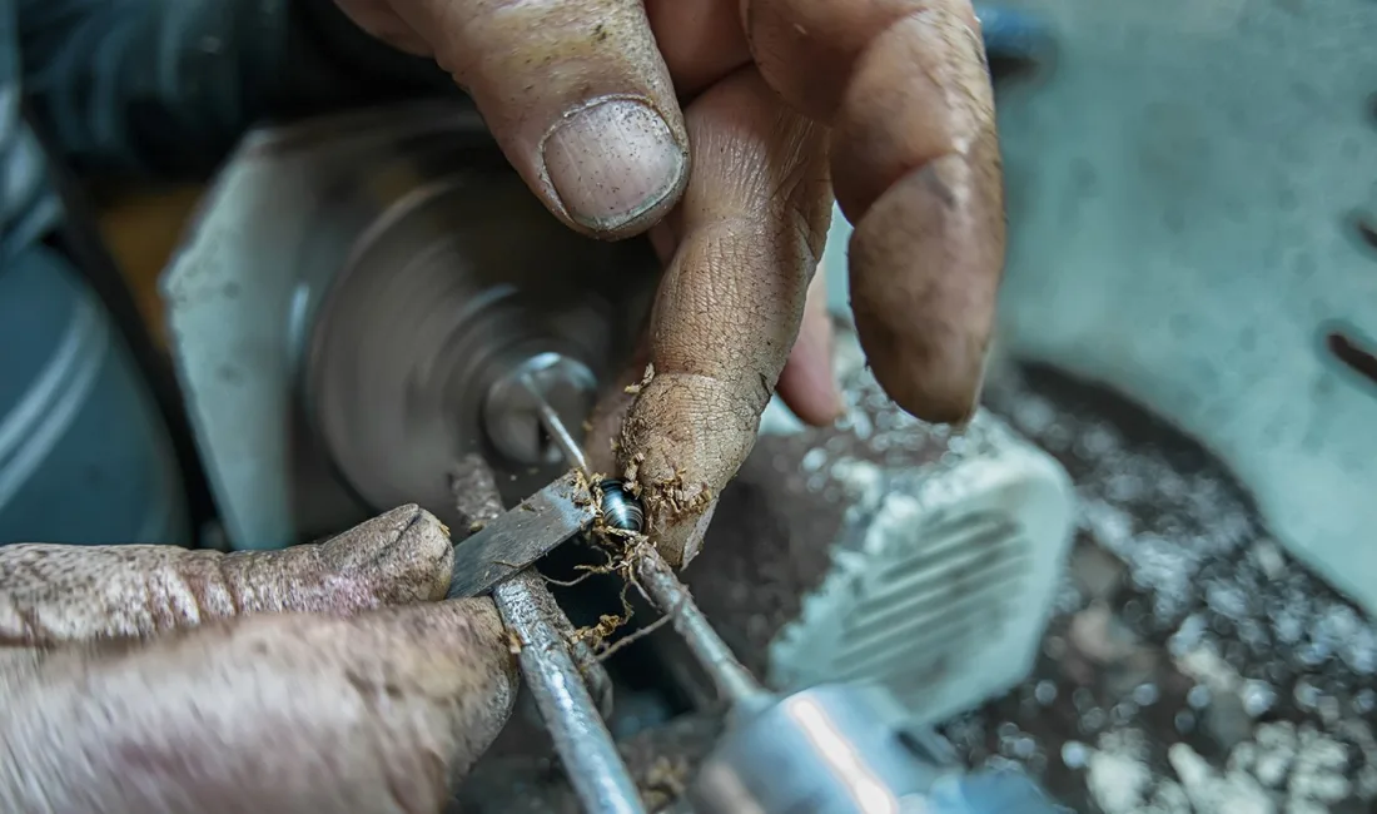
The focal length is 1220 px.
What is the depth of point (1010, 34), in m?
0.225
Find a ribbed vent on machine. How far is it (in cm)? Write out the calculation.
Location: (933, 602)
Edge pixels: (835, 679), (1019, 527)
Apparent size = √((1019 − 835)² + (679 − 527)²) = 239 px
Actual size ≈ 3.5 cm
Distance = focal length × actual size / apparent size = 1220 × 3.5 / 239 = 17.9 cm
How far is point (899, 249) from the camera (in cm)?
10.6
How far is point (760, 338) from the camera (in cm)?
12.5
